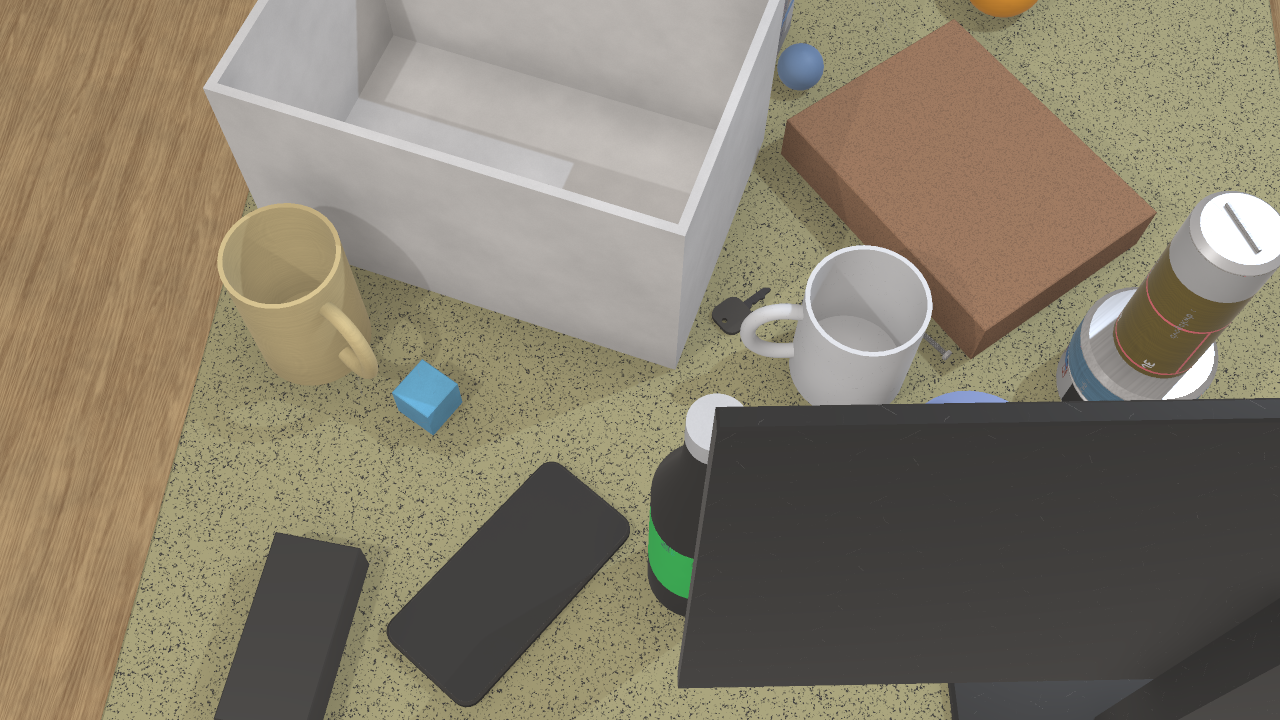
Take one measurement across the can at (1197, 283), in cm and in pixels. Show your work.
True span ≈ 5.2 cm
Edges: (1162, 253), (1235, 316)
Apparent span = sqrt((1235 - 1162)^2 + (316 - 253)^2) = 96 px
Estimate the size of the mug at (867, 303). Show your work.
True span ≈ 11.0 cm
Edges: (795, 385), (907, 260)
Apparent span = sqrt((907 - 795)^2 + (385 - 260)^2) = 168 px
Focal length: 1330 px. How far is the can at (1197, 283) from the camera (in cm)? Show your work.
Distance = focal length * true span / apparent span = 1330 * 5.2 / 96 = 72.0 cm
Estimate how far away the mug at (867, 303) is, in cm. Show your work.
Distance = focal length * true span / apparent span = 1330 * 11.0 / 168 = 87.1 cm
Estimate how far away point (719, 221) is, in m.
0.872
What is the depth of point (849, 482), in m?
0.432
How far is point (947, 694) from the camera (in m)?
0.798
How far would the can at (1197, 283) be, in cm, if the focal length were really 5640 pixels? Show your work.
Distance = focal length * true span / apparent span = 5640 * 5.2 / 96 = 305.5 cm
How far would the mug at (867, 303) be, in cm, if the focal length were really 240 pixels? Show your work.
Distance = focal length * true span / apparent span = 240 * 11.0 / 168 = 15.7 cm
